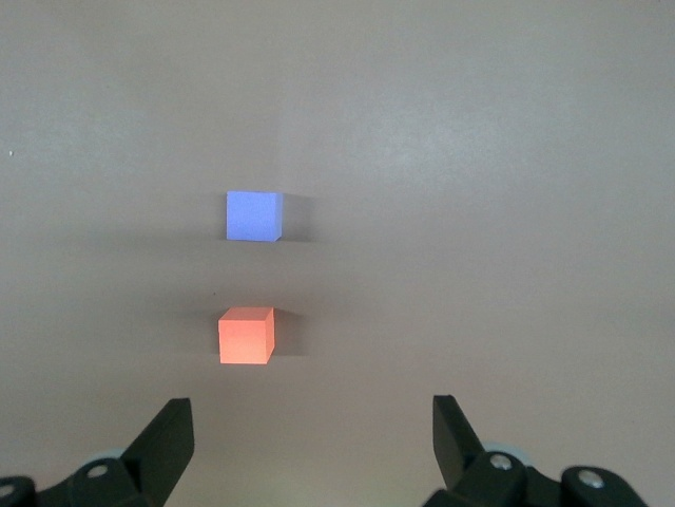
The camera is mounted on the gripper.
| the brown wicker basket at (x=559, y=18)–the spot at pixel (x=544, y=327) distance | no brown wicker basket visible |
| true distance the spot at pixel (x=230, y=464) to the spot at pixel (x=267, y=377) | 0.16 meters |
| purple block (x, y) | (x=254, y=216) |
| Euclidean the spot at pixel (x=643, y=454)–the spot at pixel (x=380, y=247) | 0.52 meters |
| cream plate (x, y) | can't see any cream plate |
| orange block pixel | (x=247, y=336) |
